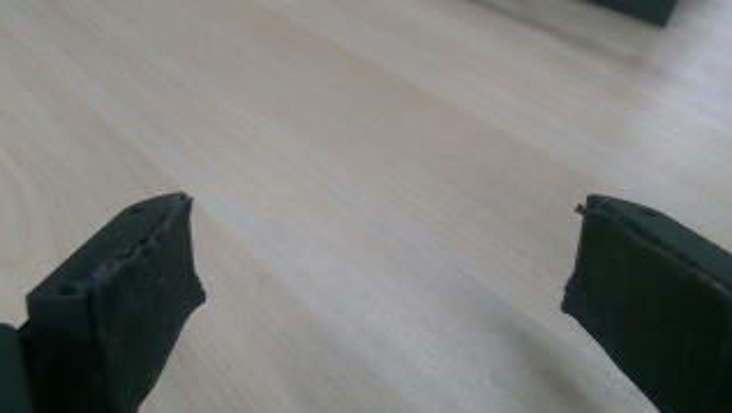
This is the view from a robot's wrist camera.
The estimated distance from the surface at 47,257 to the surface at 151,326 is 88 millimetres.
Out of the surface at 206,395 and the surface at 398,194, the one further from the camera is the surface at 398,194.
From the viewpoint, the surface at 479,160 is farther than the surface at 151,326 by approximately 76 millimetres.
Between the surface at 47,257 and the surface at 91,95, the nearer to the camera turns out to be the surface at 47,257.
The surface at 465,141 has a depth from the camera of 156 millimetres.
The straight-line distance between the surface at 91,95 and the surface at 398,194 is 123 millimetres.
